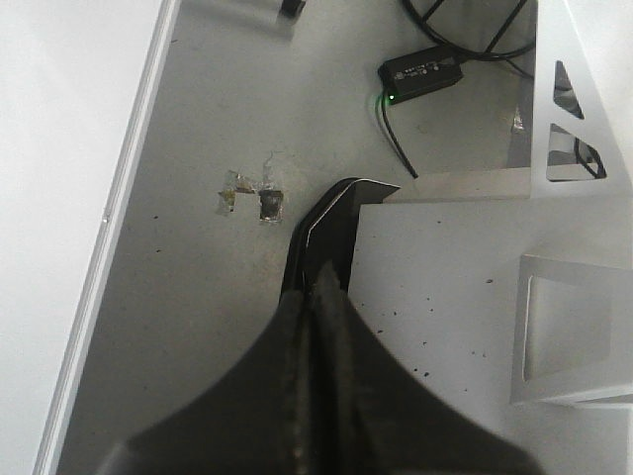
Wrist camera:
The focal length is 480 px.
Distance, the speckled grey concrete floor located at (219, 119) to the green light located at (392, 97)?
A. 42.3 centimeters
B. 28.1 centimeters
A.
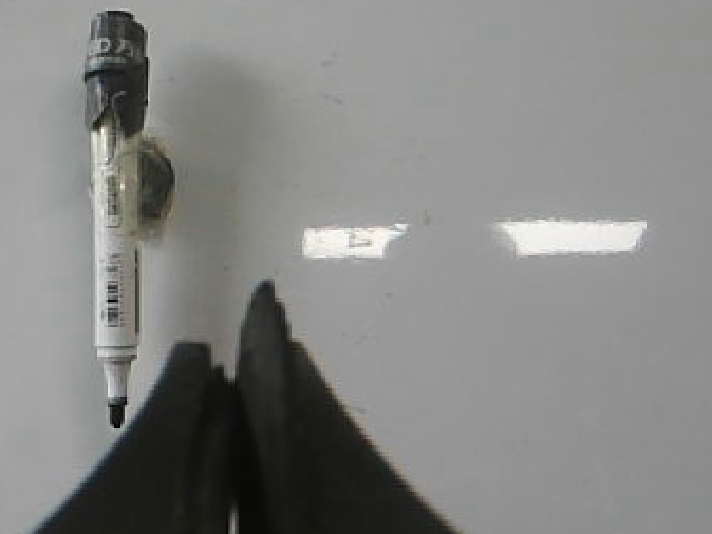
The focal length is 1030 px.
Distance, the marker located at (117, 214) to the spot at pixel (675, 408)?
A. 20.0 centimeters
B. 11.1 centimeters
A.
